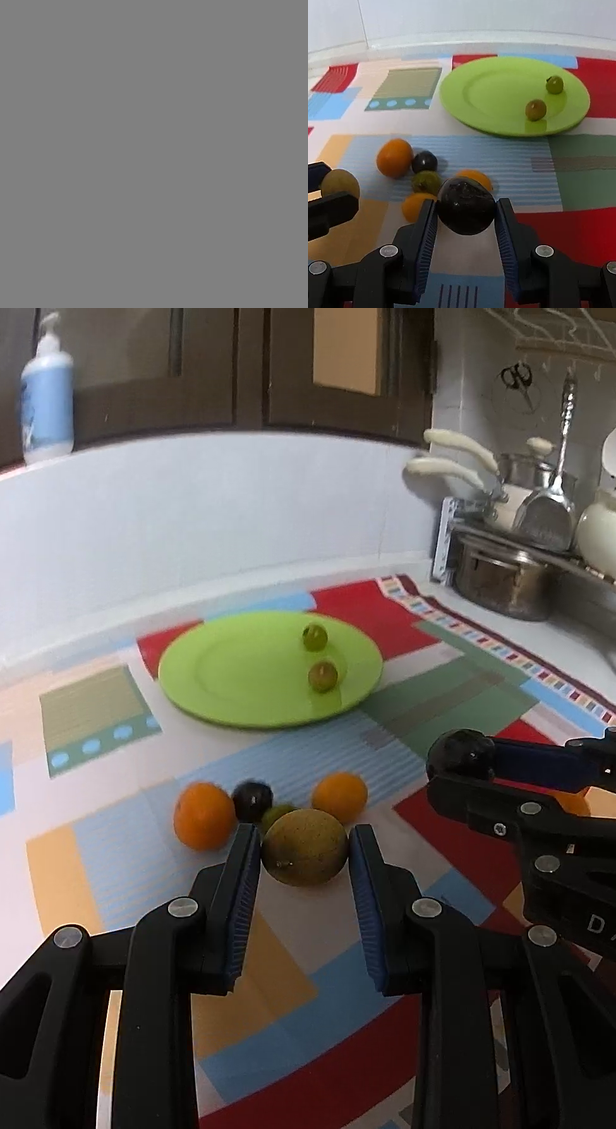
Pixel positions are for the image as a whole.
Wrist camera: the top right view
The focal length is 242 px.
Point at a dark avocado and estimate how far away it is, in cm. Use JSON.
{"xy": [467, 211], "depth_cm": 10.5}
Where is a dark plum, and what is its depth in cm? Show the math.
Pixel: (424, 162)
Edges: (411, 162), (437, 159)
Size in the image = sqrt((437 - 411)**2 + (162 - 159)**2) = 26 px
Real size ~ 2.6 cm
Depth = focal length * real size / size in the image = 242 * 2.6 / 26 = 24.2 cm
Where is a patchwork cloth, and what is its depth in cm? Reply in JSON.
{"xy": [599, 223], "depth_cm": 18.9}
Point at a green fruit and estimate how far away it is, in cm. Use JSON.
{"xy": [426, 182], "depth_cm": 21.2}
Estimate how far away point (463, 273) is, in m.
0.170
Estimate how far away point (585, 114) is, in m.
0.281
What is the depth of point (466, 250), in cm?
18.5
